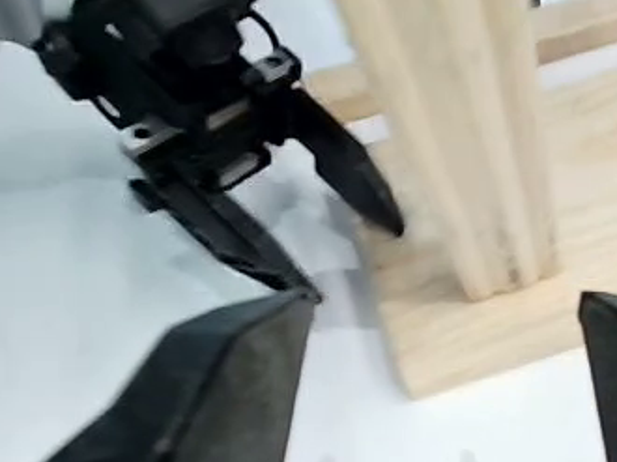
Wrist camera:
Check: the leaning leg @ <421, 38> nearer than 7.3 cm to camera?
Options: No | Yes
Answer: No
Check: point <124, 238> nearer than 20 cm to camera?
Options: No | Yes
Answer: No
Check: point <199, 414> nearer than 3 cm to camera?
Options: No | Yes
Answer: No
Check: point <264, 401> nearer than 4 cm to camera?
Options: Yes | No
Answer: No
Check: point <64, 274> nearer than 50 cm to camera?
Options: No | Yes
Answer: Yes
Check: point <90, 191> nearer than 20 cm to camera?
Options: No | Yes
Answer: No
